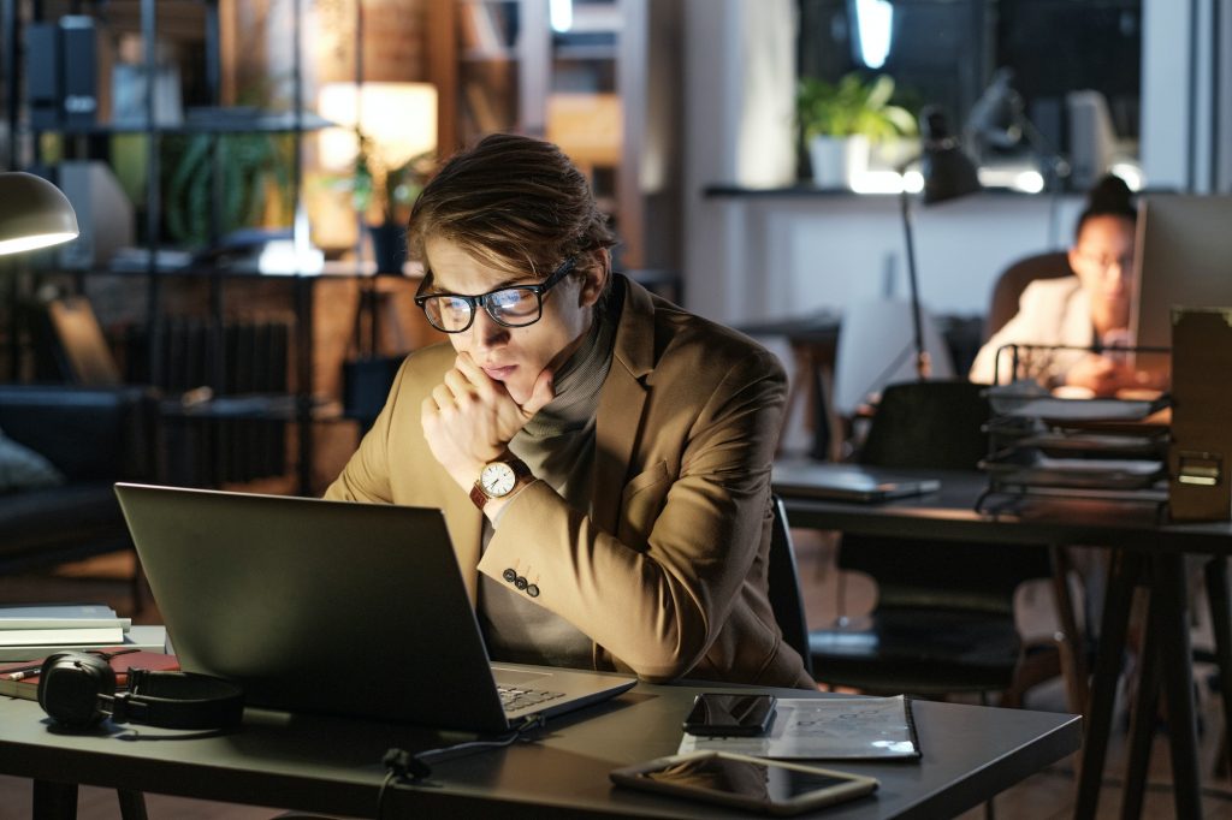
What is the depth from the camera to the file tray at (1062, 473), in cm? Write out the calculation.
Opposite edges: (984, 471), (1164, 476)
Real size across the view ≈ 27.4 cm
Apparent size = √((1164 - 984)² + (476 - 471)²) = 180 px
Focal length ≈ 2970 px
Depth = focal length · real size / apparent size = 2970 · 27.4 / 180 = 452.1 cm
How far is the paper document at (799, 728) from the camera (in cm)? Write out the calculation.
Opposite edges: (684, 733), (915, 733)
Real size across the view ≈ 17.8 cm
Apparent size = 915 - 684 = 231 px
Depth = focal length · real size / apparent size = 2970 · 17.8 / 231 = 228.9 cm
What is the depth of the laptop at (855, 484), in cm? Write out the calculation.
Opposite edges: (770, 477), (939, 489)
Real size across the view ≈ 27.0 cm
Apparent size = √((939 - 770)² + (489 - 477)²) = 169 px
Depth = focal length · real size / apparent size = 2970 · 27.0 / 169 = 474.5 cm
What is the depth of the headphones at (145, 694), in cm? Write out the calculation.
Opposite edges: (36, 691), (242, 693)
Real size across the view ≈ 16.3 cm
Apparent size = √((242 - 36)² + (693 - 691)²) = 206 px
Depth = focal length · real size / apparent size = 2970 · 16.3 / 206 = 235.0 cm
